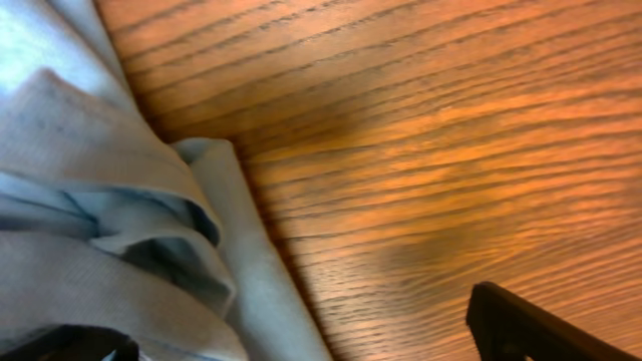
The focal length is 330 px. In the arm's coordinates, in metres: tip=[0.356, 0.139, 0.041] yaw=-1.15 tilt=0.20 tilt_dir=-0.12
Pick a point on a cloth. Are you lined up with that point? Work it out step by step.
Cloth: pixel (138, 256)
Spot straight below the gripper: (306, 232)
Error right in the picture ≈ -0.064 m
Error up in the picture ≈ -0.001 m
Picture right, in the arm's axes = (cos(yaw), sin(yaw)) = (cos(-1.15), sin(-1.15)) = (0.408, -0.913)
Picture up, in the arm's axes = (-sin(yaw), cos(yaw)) = (0.913, 0.408)
Move = error right × picture right + error up × picture up = -0.064 × (0.408, -0.913) + (-0.001) × (0.913, 0.408) = (-0.027, 0.058) m
Goal = tip + move = (0.356, 0.139) + (-0.027, 0.058) = (0.329, 0.197) m
Length of the move = √((-0.027)² + 0.058²) = 0.064 m
Lined up (within 0.02 m)? 0.064 ≥ 0.02, so no
